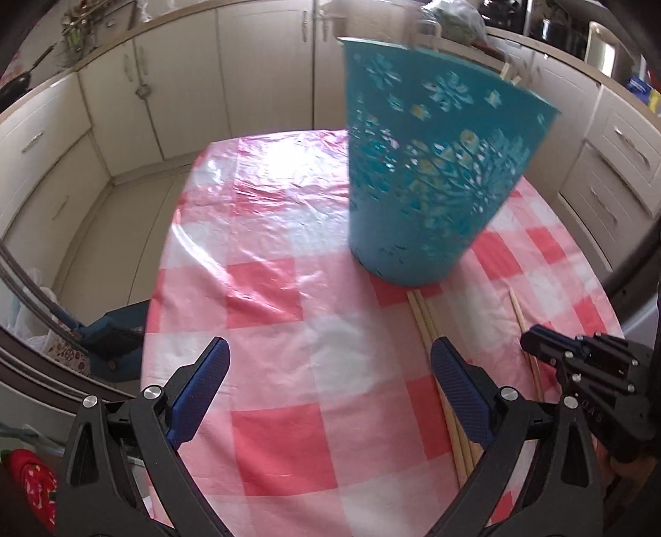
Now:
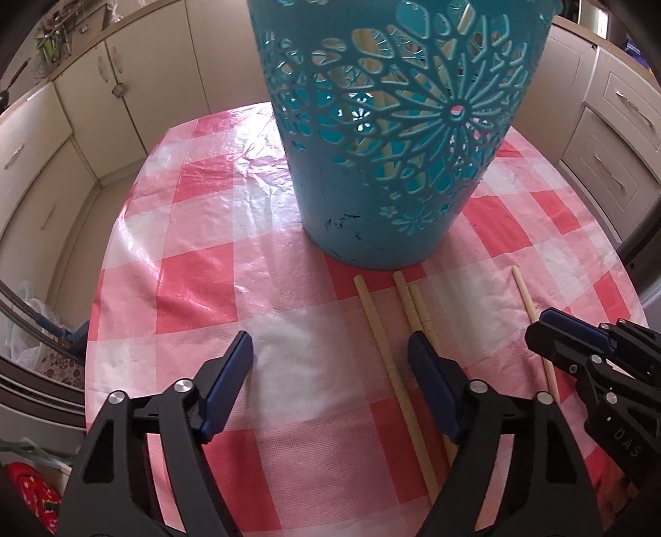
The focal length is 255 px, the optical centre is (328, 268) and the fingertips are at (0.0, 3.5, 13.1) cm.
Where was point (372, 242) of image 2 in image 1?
[410, 266]
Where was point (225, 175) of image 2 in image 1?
[278, 197]
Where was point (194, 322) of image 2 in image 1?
[265, 320]
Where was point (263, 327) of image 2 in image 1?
[325, 325]
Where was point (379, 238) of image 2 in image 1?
[415, 263]
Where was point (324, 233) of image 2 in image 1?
[374, 257]
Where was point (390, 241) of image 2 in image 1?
[422, 266]
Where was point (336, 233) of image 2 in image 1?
[385, 258]
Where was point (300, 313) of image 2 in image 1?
[353, 315]
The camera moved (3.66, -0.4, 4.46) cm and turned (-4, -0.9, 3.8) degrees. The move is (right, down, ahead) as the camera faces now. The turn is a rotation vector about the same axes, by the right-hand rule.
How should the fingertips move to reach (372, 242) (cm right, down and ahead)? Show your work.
Same point in image 1: (410, 266)
Lens distortion: small
Corrected for the turn = (410, 266) rotated by (4, 0.9, -3.8) degrees = (414, 242)
Disparity in x = 414 - 372 = 42 px
Pixels from centre = 414 - 328 = 86 px
Depth = (focal length · move right - pixels from centre · move ahead) / disparity = (255 · 3.66 - 86 · 4.46) / 42 = (933.3 - 383.56) / 42 = 549.74 / 42 = 13.1 cm
Right of the camera = (x - centre x) · depth / focal length = (372 - 328) · 13.1 / 255 = 2.3 cm
Down from the camera = (y - centre y) · depth / focal length = (242 - 268) · 13.1 / 255 = -1.3 cm
Offset = (right, down, depth) - fingertips = (2.3, -1.3, 13.1) - (0.0, 3.5, 13.1) = (2.3, -4.8, 0.0) cm
Between the fingers? no
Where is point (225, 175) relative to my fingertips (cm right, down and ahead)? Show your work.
Same point in image 1: (278, 197)
Lens distortion: too large to triangulate
Estimated depth ≈ 19.3 cm
Right of the camera ≈ -8.7 cm
Down from the camera ≈ -7.9 cm
Offset = (right, down, depth) - fingertips = (-8.7, -7.9, 19.3) - (0.0, 3.5, 13.1) = (-8.7, -11.4, 6.2) cm
Between the fingers? no
